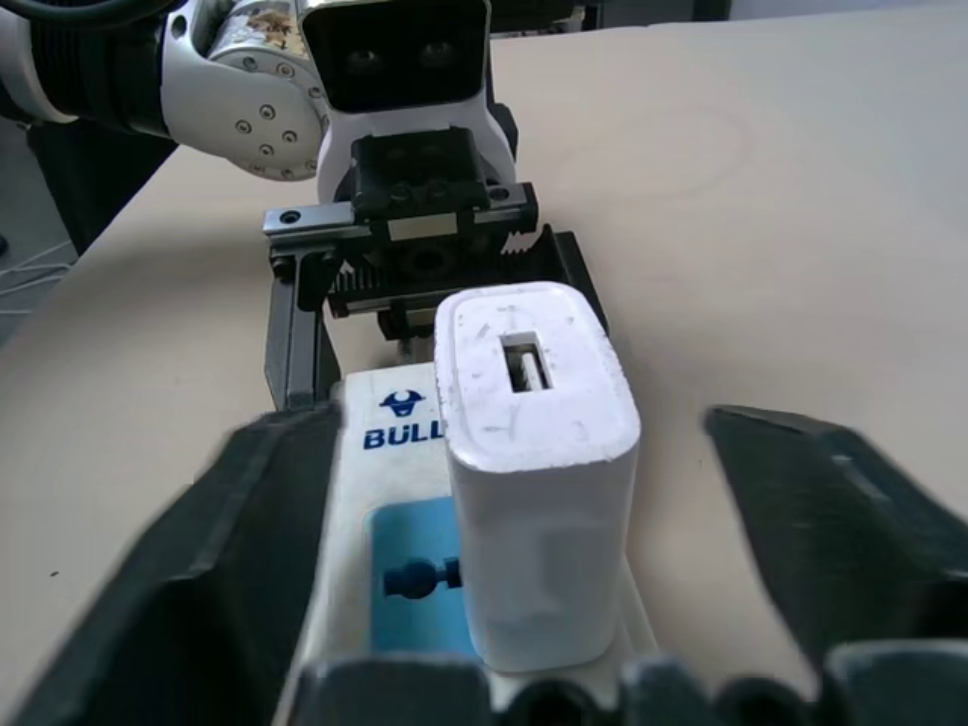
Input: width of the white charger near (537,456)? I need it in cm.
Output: Roughly 2.2 centimetres.
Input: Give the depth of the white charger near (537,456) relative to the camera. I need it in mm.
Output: Estimated at 70 millimetres.
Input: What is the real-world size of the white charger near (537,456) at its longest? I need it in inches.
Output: My estimate is 2.4 inches.
